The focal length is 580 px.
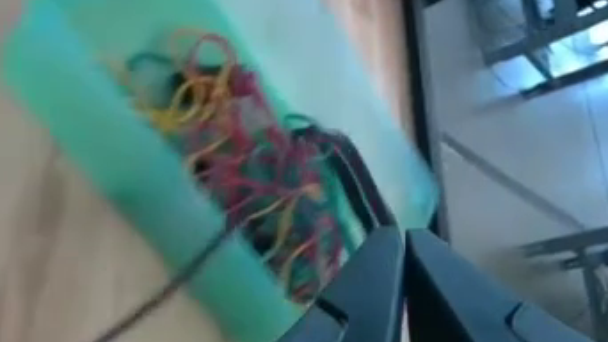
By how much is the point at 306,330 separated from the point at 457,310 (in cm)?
2.0

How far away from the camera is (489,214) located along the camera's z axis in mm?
2815

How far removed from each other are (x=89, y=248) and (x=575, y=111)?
16.045 feet

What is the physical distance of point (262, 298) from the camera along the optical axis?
0.30m

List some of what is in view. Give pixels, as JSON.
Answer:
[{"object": "dark band", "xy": [361, 191]}]

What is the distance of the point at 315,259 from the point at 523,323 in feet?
0.96

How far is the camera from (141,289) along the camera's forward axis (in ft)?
1.00

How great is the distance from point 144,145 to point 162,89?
91mm

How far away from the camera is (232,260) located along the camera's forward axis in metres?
0.29

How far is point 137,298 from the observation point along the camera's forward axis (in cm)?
30.2

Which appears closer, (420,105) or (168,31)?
(168,31)

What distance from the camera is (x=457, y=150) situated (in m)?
2.75

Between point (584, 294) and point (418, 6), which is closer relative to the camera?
point (418, 6)

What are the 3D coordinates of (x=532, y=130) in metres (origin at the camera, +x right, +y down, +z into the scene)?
(1.507, -0.264, 3.682)

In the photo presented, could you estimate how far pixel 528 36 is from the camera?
3.37m

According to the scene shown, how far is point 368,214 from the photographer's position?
0.42 m

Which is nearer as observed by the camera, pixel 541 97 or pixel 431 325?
pixel 431 325

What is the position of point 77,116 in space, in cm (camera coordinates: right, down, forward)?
(-10.3, -2.5, 27.6)
